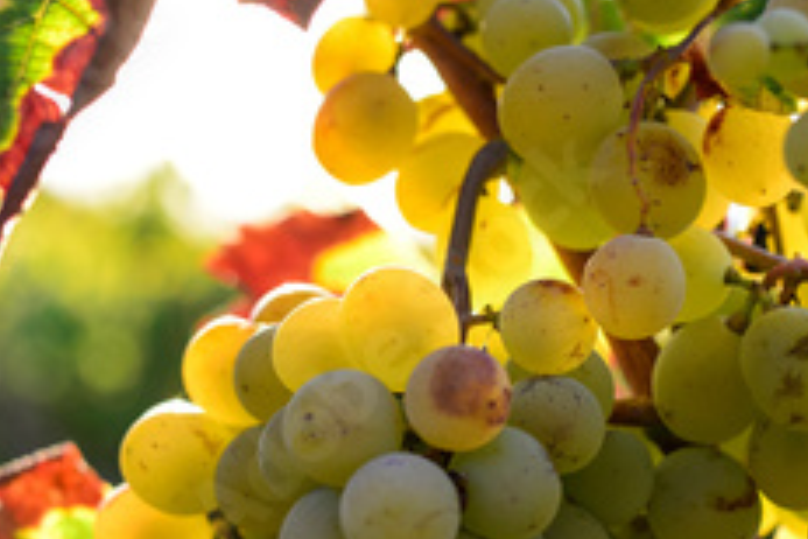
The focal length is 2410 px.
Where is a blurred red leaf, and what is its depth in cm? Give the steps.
Pixel: (285, 250)
Edge pixels: (211, 274), (369, 218)
Apparent size = sqrt((369 - 211)^2 + (274 - 218)^2) = 168 px
Actual size ≈ 3.1 cm
Depth = focal length * actual size / apparent size = 2410 * 3.1 / 168 = 44.5 cm
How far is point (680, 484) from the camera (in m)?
0.344
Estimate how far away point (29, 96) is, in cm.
32.8
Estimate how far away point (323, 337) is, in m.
0.341
